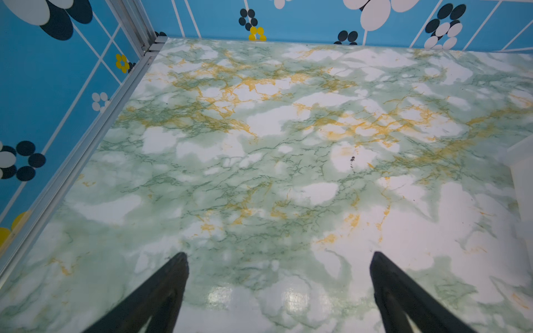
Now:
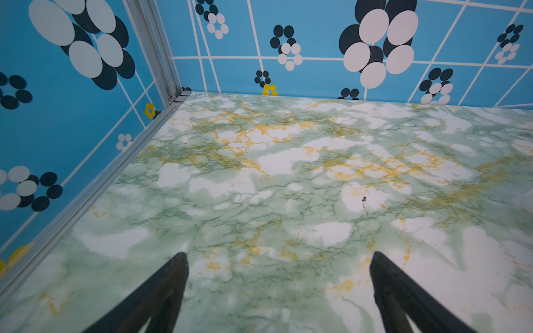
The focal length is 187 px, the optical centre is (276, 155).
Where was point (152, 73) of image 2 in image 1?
[116, 15]
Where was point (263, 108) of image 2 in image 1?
[250, 58]
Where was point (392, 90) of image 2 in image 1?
[395, 33]
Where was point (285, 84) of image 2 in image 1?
[274, 26]
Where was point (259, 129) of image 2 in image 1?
[246, 84]
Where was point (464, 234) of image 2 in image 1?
[442, 189]
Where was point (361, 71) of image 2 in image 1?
[361, 8]
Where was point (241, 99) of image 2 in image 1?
[225, 47]
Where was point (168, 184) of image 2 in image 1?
[155, 149]
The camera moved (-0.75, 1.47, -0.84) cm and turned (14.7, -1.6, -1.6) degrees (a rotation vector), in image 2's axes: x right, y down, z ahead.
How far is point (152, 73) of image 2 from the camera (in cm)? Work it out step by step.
In image 1: (116, 15)
Lens distortion: small, but non-square pixels can throw off triangulation
Estimated depth ≈ 41.3 cm
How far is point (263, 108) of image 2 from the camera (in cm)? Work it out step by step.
In image 1: (250, 58)
Lens distortion: small, but non-square pixels can throw off triangulation
Estimated depth ≈ 38.3 cm
